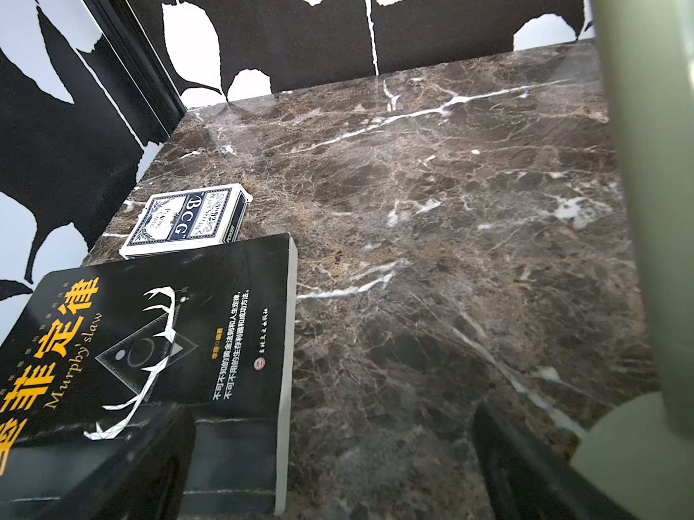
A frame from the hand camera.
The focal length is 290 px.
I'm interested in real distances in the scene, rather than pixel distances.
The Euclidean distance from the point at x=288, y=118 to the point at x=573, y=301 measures 32.0 cm.
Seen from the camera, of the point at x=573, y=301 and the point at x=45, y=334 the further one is the point at x=45, y=334.
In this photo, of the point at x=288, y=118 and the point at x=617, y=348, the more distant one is the point at x=288, y=118.
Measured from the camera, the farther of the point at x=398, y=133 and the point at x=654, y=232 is the point at x=398, y=133.
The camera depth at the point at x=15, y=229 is 24.4 cm.
